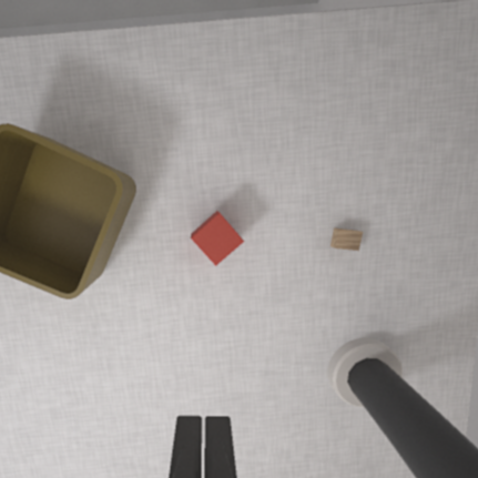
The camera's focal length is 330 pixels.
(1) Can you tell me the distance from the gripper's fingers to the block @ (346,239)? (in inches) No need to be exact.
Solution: 13 inches
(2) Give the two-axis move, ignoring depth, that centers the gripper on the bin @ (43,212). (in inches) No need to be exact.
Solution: 7 inches to the left, then 3 inches up
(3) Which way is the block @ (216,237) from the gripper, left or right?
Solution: Right
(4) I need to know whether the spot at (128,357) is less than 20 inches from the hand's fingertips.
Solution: Yes
